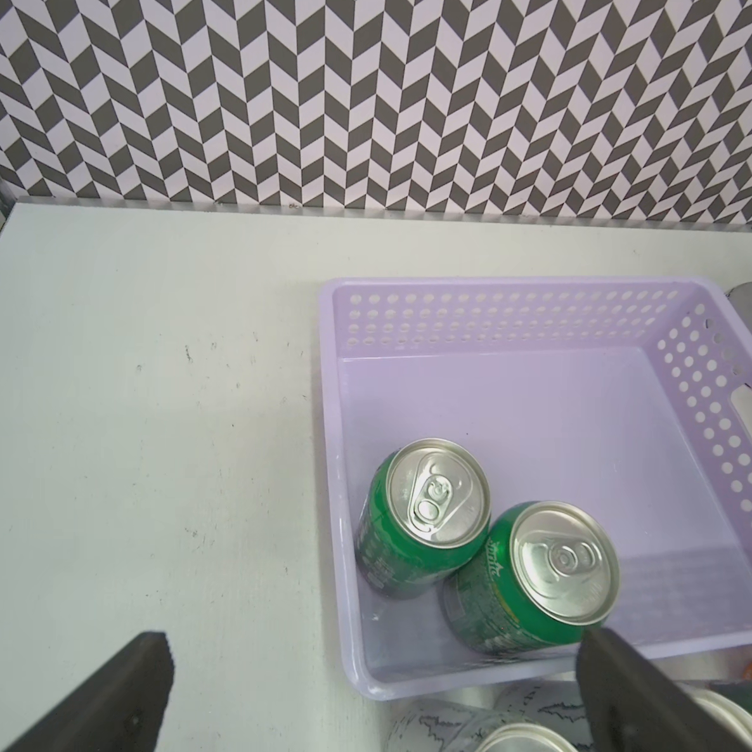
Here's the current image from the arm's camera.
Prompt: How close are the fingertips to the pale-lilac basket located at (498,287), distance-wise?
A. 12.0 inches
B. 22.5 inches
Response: A

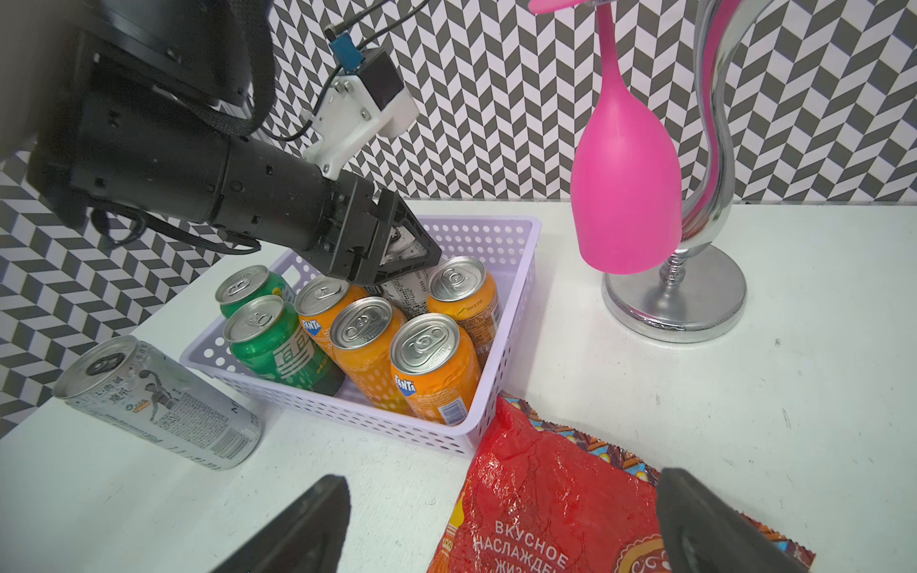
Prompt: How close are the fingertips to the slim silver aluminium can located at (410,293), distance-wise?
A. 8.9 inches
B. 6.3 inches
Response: A

